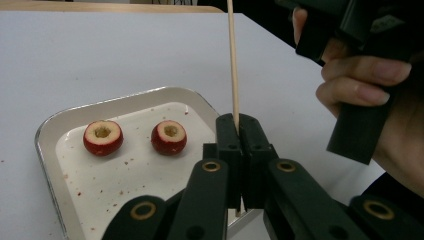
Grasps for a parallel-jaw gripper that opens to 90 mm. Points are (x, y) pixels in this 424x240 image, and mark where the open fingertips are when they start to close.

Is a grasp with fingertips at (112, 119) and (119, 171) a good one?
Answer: Yes

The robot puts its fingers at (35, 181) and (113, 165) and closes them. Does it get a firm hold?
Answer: No

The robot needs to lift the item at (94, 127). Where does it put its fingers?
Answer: [[69, 149], [135, 139]]

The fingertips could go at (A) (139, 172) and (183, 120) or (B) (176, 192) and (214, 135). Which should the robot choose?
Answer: A

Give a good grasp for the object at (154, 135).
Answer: [[138, 139], [195, 148]]

